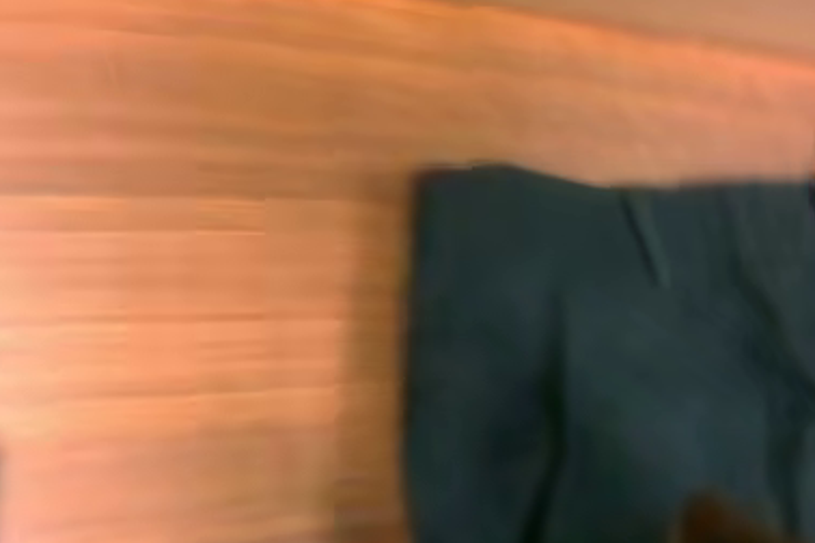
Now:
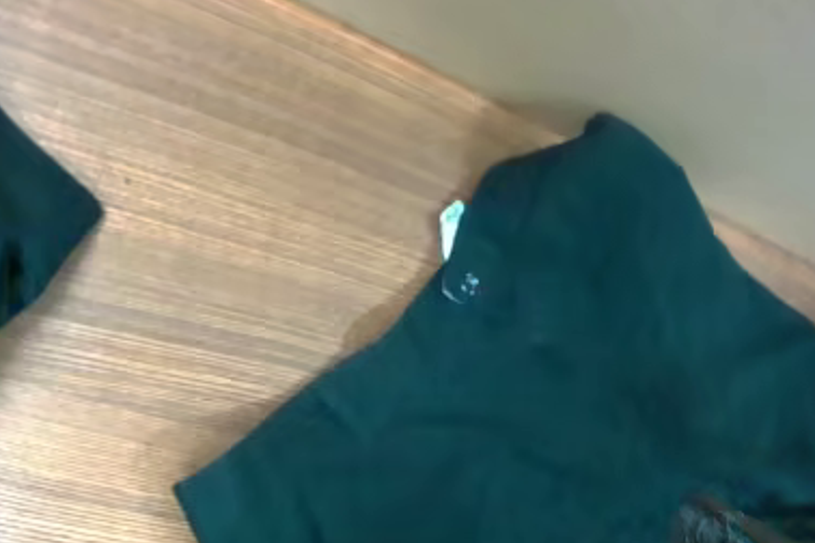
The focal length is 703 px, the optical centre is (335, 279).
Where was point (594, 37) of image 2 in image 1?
out of view
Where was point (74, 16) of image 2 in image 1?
out of view
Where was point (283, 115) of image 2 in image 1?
[244, 154]
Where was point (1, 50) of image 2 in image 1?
out of view
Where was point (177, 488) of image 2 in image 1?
out of view
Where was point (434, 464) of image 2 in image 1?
out of view
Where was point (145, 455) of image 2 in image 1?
out of view
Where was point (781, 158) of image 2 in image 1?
out of view
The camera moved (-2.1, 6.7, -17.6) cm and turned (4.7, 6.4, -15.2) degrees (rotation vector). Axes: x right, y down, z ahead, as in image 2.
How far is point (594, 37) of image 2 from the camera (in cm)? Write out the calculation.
In image 1: out of view, so can't triangulate
Depth: about 42.7 cm
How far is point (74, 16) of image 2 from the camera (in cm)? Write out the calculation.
In image 1: out of view, so can't triangulate
Depth: about 40.2 cm
